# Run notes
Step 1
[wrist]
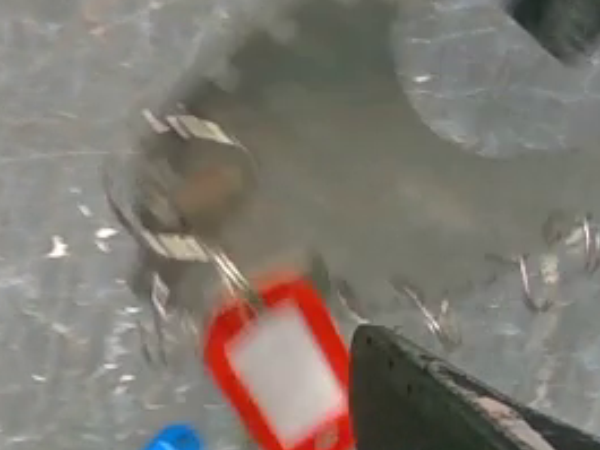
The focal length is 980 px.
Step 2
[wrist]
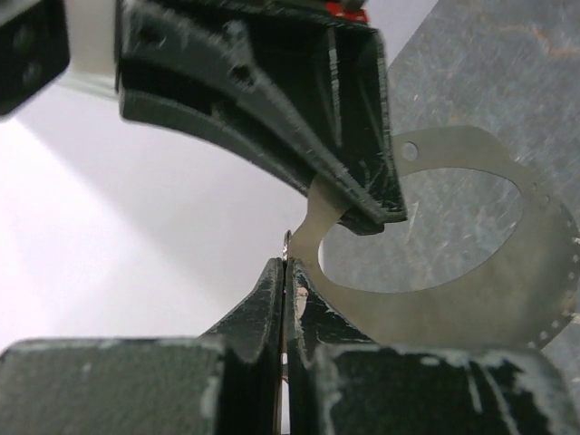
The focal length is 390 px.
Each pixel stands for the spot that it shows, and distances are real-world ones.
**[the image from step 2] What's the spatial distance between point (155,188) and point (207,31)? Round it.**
Approximately 79 cm.

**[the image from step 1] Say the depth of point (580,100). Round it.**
I'd say 44 cm.

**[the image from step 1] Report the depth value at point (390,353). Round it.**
14 cm from the camera.

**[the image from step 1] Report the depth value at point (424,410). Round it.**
About 13 cm.

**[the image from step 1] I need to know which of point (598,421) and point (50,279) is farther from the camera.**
Point (50,279) is the more distant one.

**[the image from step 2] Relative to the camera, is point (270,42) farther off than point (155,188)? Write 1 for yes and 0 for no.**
0

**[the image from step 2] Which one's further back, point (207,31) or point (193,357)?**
Point (207,31) is further away.

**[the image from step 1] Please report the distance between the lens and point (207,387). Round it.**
I'd estimate 42 cm.

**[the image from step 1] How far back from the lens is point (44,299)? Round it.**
That's 45 cm.

